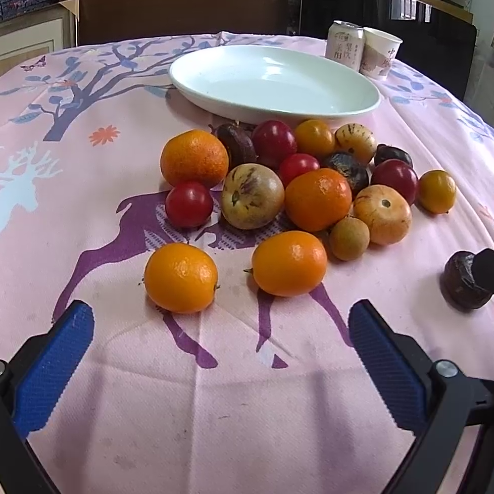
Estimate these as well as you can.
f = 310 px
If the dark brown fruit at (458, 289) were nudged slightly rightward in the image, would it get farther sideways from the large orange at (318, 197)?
yes
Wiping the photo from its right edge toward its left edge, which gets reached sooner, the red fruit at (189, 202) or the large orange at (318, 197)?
the large orange
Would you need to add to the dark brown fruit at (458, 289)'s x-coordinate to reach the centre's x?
no
